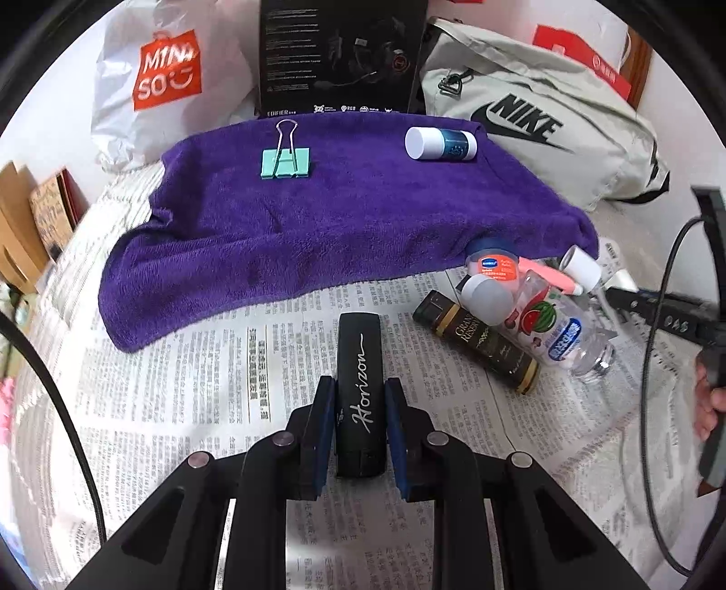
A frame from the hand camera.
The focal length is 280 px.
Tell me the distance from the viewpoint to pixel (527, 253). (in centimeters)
18.4 cm
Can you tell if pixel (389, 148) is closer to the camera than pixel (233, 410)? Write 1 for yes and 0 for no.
0
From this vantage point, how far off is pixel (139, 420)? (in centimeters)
10.3 cm
